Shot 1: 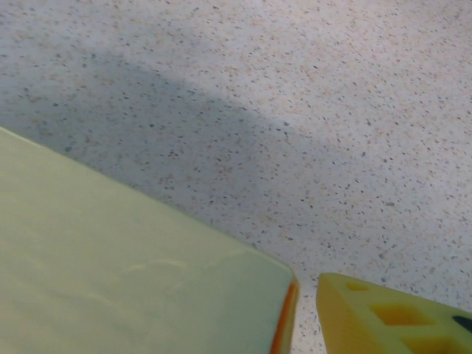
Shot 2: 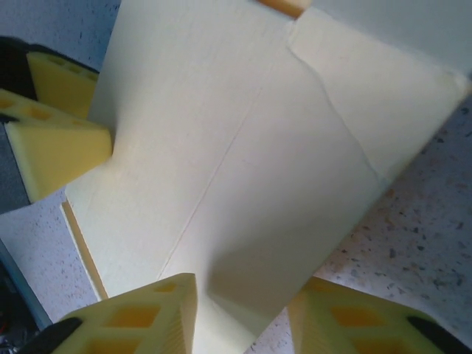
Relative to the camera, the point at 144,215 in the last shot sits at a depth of 5 in.
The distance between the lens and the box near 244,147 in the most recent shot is 3 in.
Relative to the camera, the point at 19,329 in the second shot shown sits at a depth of 14 in.
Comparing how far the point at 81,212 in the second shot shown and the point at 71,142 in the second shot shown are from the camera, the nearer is the point at 71,142 in the second shot shown.
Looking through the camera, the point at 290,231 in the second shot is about 3 in away.
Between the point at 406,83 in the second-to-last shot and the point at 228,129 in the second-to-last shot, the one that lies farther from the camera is the point at 406,83 in the second-to-last shot.
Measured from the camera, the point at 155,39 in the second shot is 4 in away.
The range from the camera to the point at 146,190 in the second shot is 5 in.
